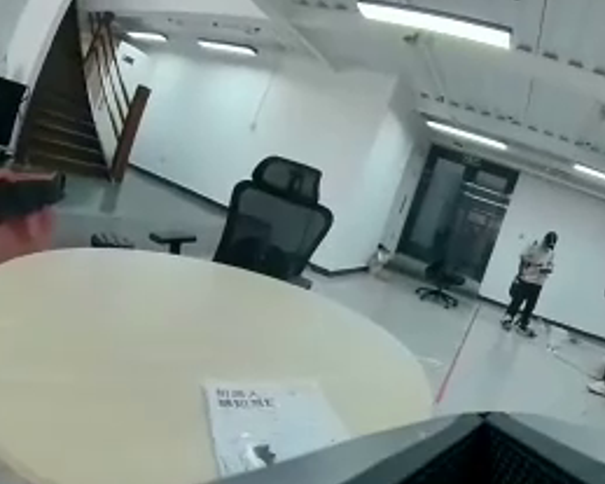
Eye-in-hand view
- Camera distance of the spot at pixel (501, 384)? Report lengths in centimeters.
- 242.0 cm
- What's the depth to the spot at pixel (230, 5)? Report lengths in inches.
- 166.2 in
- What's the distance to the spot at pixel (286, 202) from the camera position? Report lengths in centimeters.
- 176.8 cm
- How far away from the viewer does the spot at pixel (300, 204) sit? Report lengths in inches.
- 68.9 in
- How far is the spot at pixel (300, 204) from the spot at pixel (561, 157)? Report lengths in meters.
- 4.028 m
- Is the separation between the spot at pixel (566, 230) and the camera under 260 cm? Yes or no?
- No
